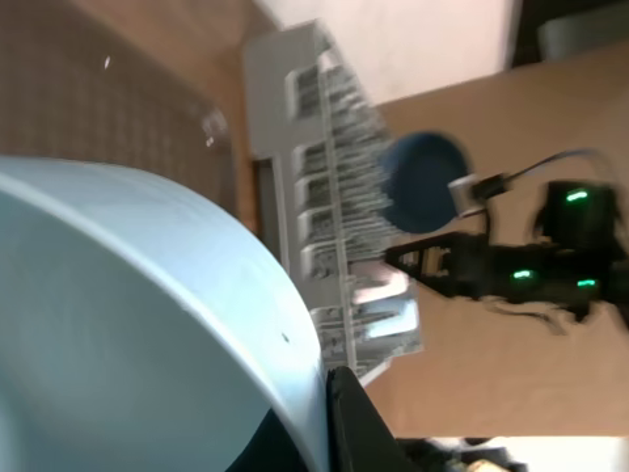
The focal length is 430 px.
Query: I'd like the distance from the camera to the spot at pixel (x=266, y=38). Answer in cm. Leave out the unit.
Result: 53.9
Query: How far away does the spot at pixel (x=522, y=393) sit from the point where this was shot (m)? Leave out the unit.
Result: 0.951
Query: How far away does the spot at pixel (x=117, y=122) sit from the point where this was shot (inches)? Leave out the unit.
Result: 12.8
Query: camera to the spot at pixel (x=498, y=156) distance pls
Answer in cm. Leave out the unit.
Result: 94.5
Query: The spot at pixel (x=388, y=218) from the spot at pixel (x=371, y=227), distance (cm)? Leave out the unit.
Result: 8.9
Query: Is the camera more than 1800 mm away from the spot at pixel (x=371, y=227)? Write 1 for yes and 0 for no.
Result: 0
